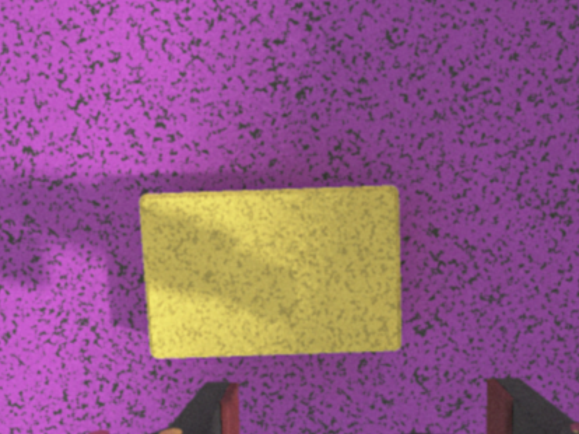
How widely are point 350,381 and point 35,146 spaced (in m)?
0.182

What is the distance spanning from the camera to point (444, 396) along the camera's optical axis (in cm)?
23.7

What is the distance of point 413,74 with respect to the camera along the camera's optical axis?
0.762ft

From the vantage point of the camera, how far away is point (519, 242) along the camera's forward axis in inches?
9.11

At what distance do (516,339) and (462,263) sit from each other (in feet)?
0.147

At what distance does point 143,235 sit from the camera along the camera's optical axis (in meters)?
0.217

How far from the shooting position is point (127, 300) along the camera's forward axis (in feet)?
0.808

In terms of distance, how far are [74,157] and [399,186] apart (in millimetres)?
149

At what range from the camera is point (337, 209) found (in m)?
0.209

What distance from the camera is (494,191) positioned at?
0.759 feet

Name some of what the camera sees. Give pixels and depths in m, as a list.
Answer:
- sponge [272,272]: 0.212 m

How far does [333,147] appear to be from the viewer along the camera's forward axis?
0.236 metres

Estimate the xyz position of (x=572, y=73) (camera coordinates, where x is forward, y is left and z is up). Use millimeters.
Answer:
(227, -127, 64)

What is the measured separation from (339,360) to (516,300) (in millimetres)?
88

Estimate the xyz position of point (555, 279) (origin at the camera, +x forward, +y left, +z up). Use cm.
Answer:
(23.1, -12.4, -2.9)
